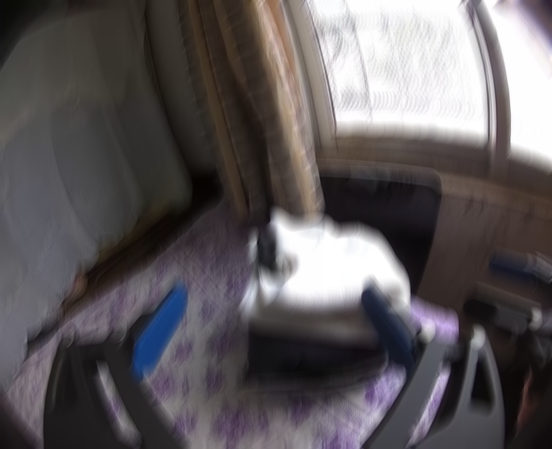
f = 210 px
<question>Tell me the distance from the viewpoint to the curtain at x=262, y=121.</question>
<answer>366 mm</answer>
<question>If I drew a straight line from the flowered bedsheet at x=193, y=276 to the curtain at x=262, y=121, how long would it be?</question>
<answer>384 mm</answer>
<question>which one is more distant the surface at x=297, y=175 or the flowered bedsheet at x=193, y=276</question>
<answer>the flowered bedsheet at x=193, y=276</answer>
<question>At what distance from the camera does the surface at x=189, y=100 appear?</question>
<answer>561 mm</answer>
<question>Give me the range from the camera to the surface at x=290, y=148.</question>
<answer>378 mm</answer>
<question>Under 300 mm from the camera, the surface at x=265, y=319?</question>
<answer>yes</answer>
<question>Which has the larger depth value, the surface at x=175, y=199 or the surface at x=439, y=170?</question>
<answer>the surface at x=175, y=199</answer>
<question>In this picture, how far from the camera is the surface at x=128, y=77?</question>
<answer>485 mm</answer>
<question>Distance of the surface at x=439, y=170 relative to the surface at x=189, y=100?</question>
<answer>747 mm</answer>
